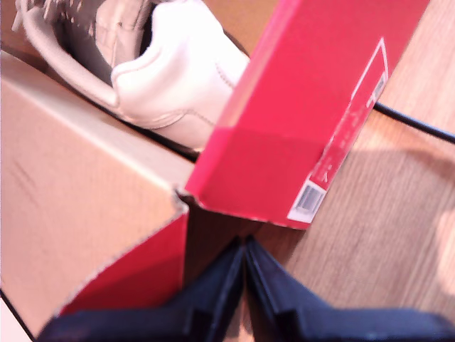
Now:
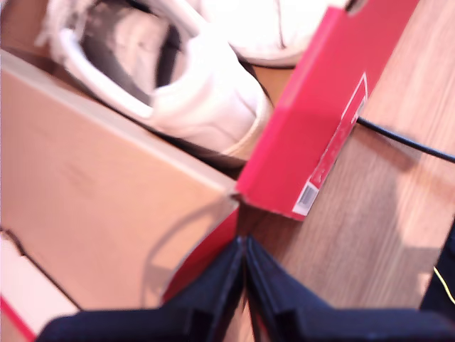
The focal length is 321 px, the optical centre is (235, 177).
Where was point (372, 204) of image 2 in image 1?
[398, 218]
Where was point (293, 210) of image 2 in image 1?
[289, 217]
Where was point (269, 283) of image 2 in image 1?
on the gripper
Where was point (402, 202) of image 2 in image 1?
[439, 216]
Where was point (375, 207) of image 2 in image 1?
[403, 222]
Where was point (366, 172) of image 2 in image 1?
[392, 175]
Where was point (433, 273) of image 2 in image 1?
out of view
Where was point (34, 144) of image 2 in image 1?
out of view
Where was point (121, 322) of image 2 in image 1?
on the gripper
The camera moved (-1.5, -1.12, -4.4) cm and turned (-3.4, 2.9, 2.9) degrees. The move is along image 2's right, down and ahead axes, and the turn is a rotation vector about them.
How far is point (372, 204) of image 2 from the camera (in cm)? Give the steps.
In image 1: (398, 218)
Lens distortion: small
With the camera's turn undone = (398, 218) rotated by (3.4, -2.9, -2.9) degrees = (379, 190)
Shift in y = 190 - 204 = -14 px
Pixels from centre = 190 - 177 = 13 px
Depth = (focal length · move down - pixels from centre · move ahead) / shift = (321 · (-1.12) - 13 · (-4.4)) / (-14) = (-359.52 - (-57.2)) / (-14) = -302.32 / (-14) = 21.6 cm
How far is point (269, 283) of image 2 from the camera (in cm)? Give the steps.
In image 1: it moves with the camera, so can't triangulate
Depth by eye ≈ 9.1 cm
